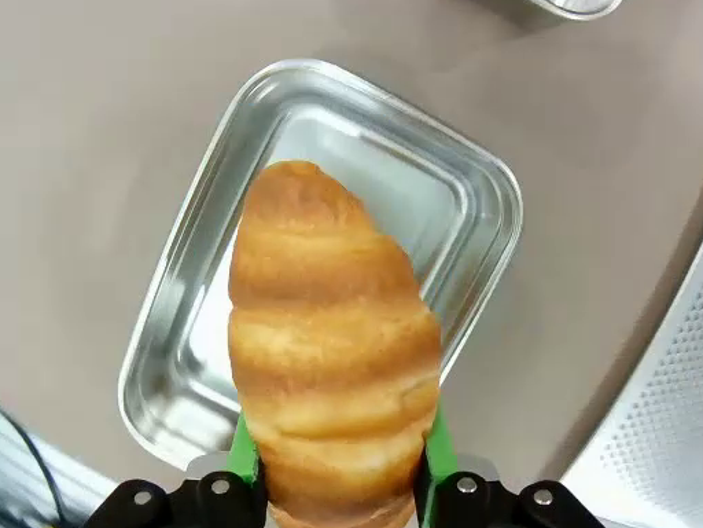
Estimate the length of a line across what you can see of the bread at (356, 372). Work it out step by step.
Physical size: about 5.0 cm
Opposite edges: (232, 372), (438, 372)
Size in the image = 438 - 232 = 206 px
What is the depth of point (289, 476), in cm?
11.2
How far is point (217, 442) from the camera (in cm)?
23.4
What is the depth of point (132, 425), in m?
0.207
